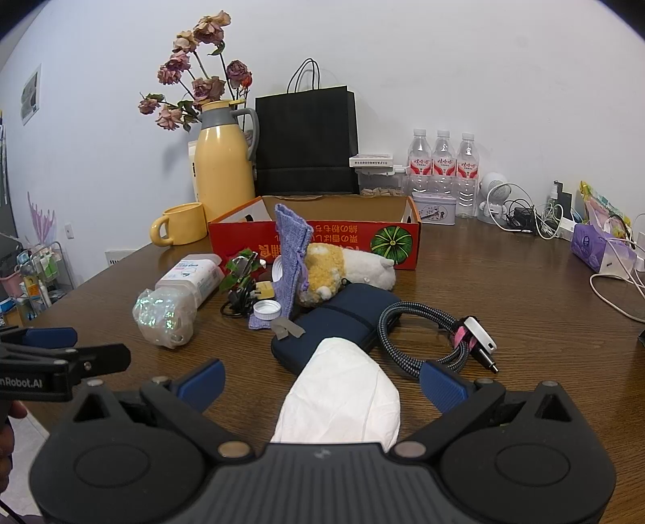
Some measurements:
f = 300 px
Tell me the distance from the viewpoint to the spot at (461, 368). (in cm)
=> 23.0 cm
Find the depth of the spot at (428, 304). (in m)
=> 0.341 m
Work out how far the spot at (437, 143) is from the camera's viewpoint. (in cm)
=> 66.7 cm
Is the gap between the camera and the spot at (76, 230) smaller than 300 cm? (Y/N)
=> Y
